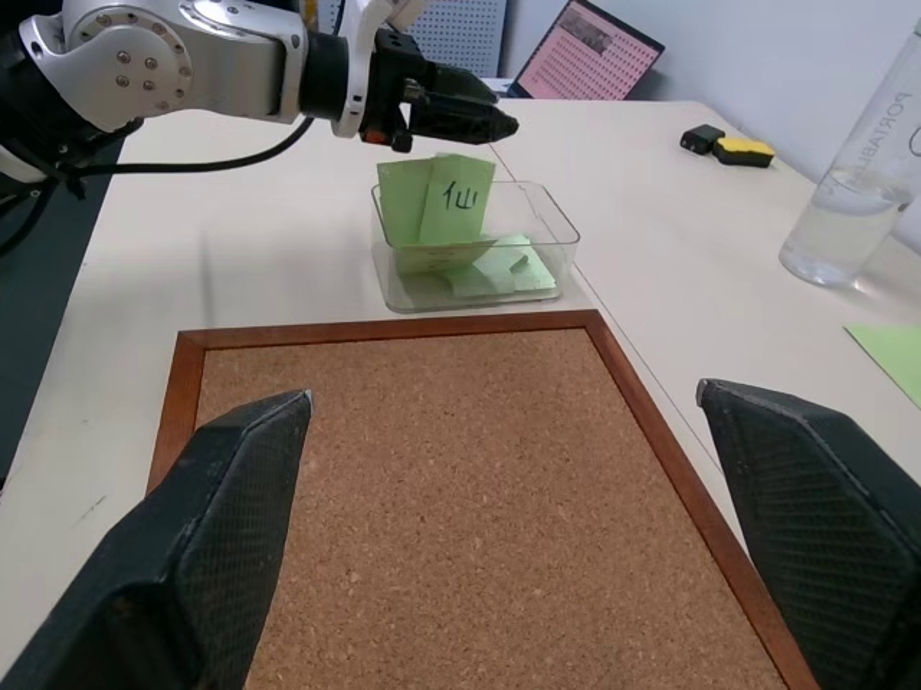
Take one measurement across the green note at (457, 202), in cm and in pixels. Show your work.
Actual span ≈ 4.9 cm
Opposite edges: (426, 197), (486, 207)
Apparent span = sqrt((486 - 426)^2 + (207 - 197)^2) = 61 px
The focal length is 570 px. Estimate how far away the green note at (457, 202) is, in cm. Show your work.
Depth = focal length * actual span / apparent span = 570 * 4.9 / 61 = 45.8 cm
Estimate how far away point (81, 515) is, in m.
0.271
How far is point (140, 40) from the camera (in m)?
0.264
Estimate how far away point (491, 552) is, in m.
0.272
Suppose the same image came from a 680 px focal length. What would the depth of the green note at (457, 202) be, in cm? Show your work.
Depth = focal length * actual span / apparent span = 680 * 4.9 / 61 = 54.6 cm
